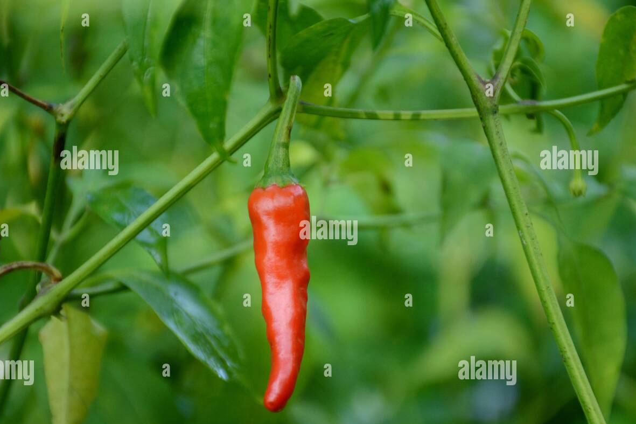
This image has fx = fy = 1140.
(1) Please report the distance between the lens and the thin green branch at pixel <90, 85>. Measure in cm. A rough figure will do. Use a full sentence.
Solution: Looking through the camera, the thin green branch at pixel <90, 85> is about 29 centimetres away.
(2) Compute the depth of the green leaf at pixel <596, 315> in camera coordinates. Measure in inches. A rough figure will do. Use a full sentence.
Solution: The green leaf at pixel <596, 315> sits 13 inches from the camera.
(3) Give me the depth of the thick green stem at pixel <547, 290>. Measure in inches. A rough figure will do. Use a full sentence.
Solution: The thick green stem at pixel <547, 290> lies at roughly 10 inches from the camera.
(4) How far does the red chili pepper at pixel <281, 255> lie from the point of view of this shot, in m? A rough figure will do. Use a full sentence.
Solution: The depth of the red chili pepper at pixel <281, 255> is 0.27 metres.
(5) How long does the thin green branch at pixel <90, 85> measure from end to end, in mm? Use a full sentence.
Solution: The estimated length of the thin green branch at pixel <90, 85> is 26 millimetres.
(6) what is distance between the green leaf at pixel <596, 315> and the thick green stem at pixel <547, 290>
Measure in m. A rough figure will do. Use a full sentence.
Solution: The Euclidean distance from the green leaf at pixel <596, 315> to the thick green stem at pixel <547, 290> measures 0.07 metres.
